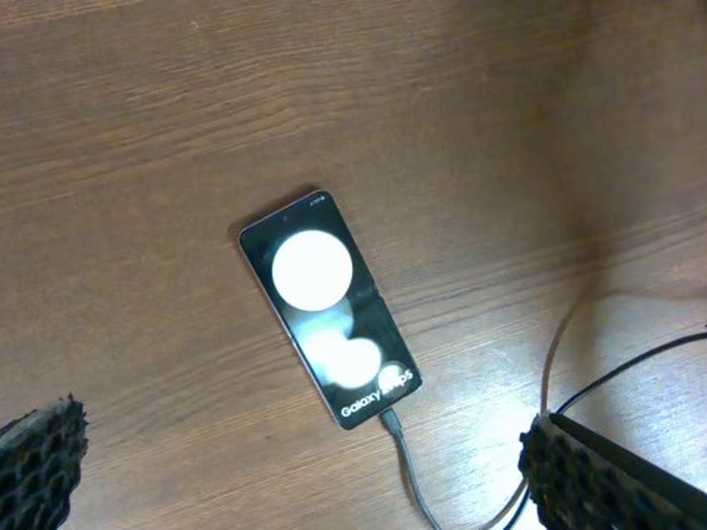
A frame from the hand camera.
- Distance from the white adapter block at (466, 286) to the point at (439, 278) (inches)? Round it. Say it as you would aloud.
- no white adapter block in this image
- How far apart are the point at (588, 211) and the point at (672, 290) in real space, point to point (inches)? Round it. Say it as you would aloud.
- four inches
